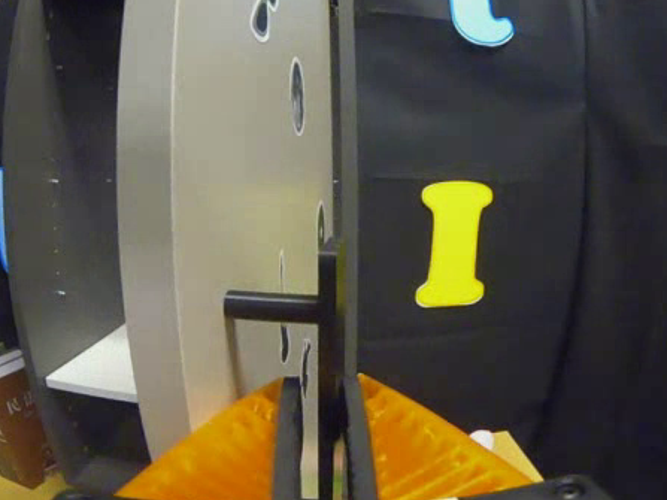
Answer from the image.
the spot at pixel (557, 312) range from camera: 1.112 m
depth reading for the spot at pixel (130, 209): 0.121 m
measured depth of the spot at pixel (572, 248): 1.076 m
